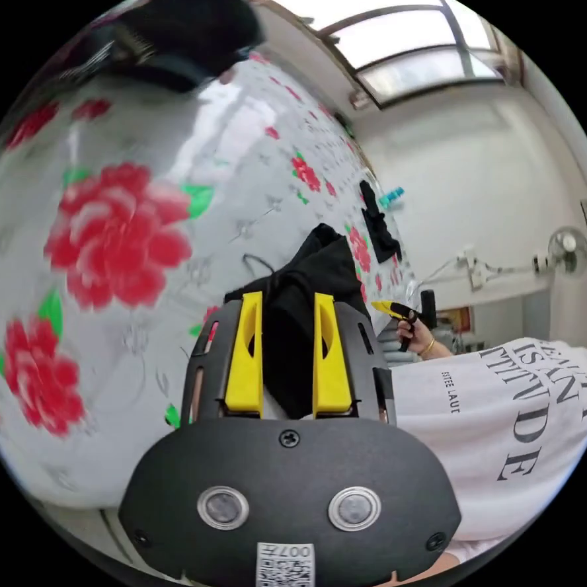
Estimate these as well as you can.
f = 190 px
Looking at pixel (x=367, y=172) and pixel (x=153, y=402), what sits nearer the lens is pixel (x=153, y=402).
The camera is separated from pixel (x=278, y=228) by 13.2 in.
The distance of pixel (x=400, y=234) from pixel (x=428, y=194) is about 16.6 in.
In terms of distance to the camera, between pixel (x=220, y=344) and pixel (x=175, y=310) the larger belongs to pixel (x=175, y=310).
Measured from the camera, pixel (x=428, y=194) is 43.7 in away.
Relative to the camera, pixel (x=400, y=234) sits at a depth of 52.9 in.
